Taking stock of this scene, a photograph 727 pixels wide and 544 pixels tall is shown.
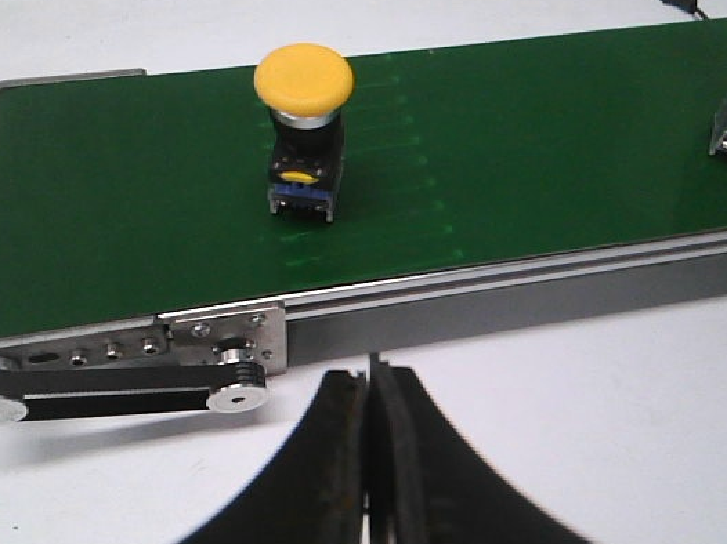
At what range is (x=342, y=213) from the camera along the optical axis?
32.0cm

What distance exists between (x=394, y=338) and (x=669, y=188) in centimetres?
15.8

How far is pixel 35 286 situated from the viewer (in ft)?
0.950

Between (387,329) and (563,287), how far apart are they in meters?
0.103

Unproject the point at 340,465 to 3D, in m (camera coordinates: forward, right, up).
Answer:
(0.085, -0.003, -0.024)

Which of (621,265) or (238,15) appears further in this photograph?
(238,15)

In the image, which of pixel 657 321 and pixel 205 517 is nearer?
pixel 205 517

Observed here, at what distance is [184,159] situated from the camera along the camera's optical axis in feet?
1.091

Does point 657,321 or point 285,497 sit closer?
point 285,497

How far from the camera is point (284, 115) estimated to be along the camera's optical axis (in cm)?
26.4

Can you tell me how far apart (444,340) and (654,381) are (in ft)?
0.363

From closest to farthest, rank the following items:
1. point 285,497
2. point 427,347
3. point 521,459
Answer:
point 285,497 → point 521,459 → point 427,347

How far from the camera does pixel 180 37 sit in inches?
18.92

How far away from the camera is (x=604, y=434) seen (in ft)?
1.120

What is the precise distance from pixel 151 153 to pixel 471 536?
301mm

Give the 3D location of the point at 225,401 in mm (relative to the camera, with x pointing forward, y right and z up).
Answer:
(305, -61, -58)

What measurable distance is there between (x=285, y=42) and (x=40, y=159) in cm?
21.7

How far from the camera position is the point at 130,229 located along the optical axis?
0.308 metres

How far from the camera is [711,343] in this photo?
0.372m

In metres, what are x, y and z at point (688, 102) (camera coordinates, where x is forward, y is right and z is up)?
(0.373, 0.178, 0.093)

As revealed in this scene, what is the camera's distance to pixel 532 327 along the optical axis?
14.64 inches

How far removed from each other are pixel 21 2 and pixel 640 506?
515mm

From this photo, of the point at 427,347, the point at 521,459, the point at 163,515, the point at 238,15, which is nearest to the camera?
the point at 163,515
